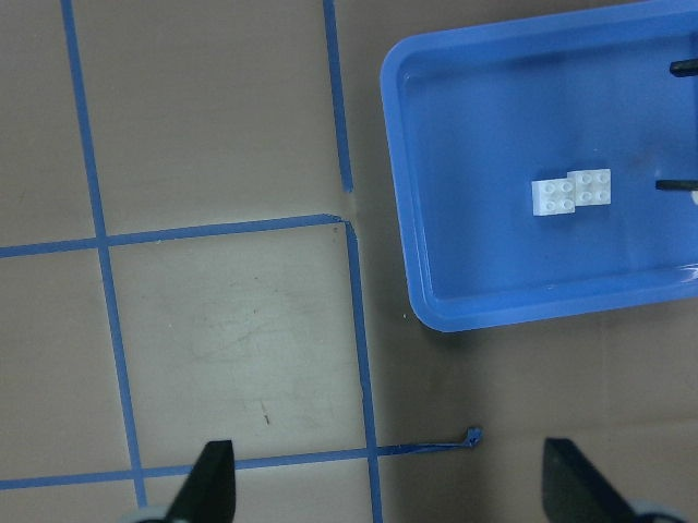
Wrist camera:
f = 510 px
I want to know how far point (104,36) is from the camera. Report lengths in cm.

~46.6 cm

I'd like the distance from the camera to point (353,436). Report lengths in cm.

~51.1 cm

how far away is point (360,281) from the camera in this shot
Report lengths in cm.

~49.3 cm

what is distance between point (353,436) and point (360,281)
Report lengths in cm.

~15.8 cm

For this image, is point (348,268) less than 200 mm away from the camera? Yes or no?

No

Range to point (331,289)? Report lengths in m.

~0.494 m

